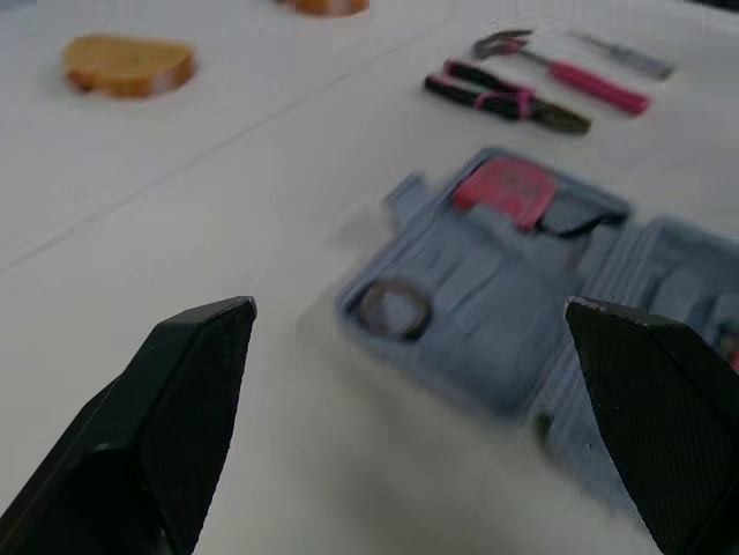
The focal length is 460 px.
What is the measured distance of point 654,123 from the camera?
0.425 metres

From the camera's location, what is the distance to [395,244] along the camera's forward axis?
29.0 cm

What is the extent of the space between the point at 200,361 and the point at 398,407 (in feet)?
0.582

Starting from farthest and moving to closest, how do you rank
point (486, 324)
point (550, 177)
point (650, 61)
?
point (650, 61) > point (550, 177) > point (486, 324)

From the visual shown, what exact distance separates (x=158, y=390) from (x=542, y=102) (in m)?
0.432

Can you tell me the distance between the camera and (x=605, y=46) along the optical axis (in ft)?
1.739

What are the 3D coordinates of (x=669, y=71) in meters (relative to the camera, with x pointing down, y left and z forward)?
(-0.225, -0.329, 0.489)

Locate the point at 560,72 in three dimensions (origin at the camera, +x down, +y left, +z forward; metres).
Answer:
(-0.205, -0.191, 0.450)

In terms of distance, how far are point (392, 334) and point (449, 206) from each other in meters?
0.121

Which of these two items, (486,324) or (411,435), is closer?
(411,435)

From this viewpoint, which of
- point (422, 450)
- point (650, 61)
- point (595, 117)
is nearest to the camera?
point (422, 450)

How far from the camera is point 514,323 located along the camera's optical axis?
0.263 m

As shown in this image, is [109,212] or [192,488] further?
[109,212]

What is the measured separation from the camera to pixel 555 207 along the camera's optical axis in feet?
1.087

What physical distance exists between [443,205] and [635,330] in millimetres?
254

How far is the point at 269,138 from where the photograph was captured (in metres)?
0.401

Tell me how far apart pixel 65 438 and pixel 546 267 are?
0.926 ft

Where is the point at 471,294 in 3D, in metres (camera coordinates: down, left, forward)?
(0.011, -0.061, 0.275)

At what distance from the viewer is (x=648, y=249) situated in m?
0.288

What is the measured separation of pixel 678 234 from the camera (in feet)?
0.968

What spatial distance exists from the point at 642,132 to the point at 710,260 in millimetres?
179

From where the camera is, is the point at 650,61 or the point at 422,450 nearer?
the point at 422,450

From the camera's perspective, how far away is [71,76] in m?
0.428
